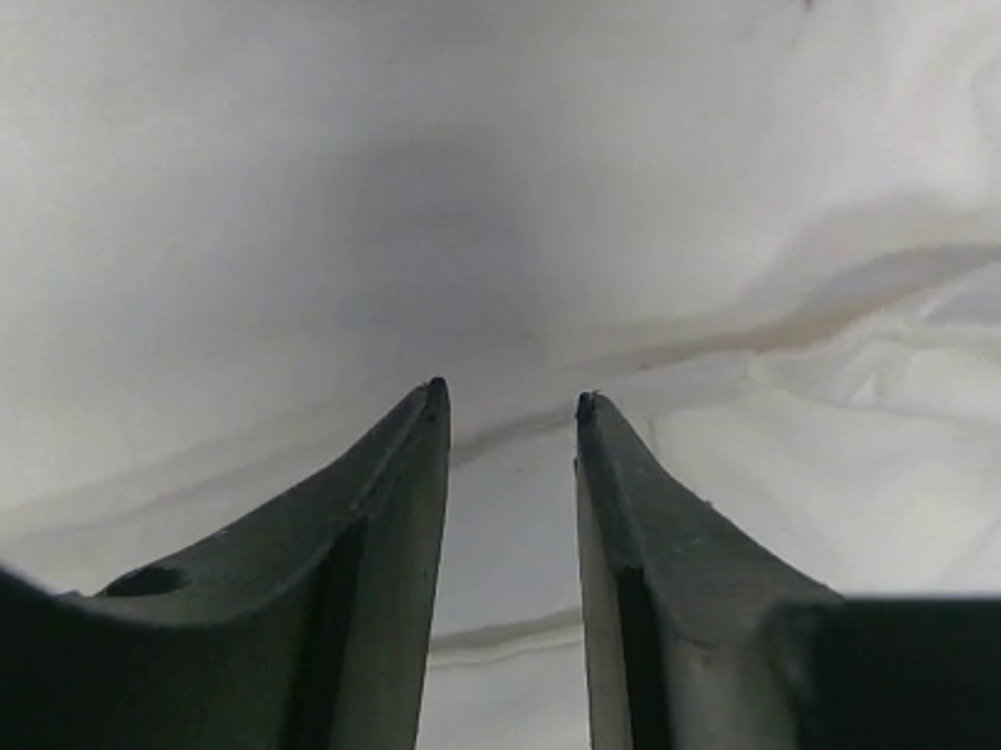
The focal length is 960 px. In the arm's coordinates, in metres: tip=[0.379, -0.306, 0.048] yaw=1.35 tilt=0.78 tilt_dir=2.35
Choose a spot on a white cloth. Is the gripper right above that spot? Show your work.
White cloth: pixel (230, 103)
Going straight down, the gripper lands at: (436, 354)
Offset right in the image ≈ -0.035 m
Offset up in the image ≈ 0.046 m
Image right, in the arm's axes = (cos(yaw), sin(yaw)) = (cos(1.35), sin(1.35)) = (0.219, 0.976)
Image up, in the arm's axes = (-sin(yaw), cos(yaw)) = (-0.976, 0.219)
Move = offset right × image right + offset up × image up = -0.035 × (0.219, 0.976) + 0.046 × (-0.976, 0.219) = (-0.053, -0.024) m
Goal = tip + move = (0.379, -0.306) + (-0.053, -0.024) = (0.326, -0.330) m
Length of the move = √((-0.053)² + (-0.024)²) = 0.058 m
Lined up (within 0.02 m)? 0.058 ≥ 0.02, so no
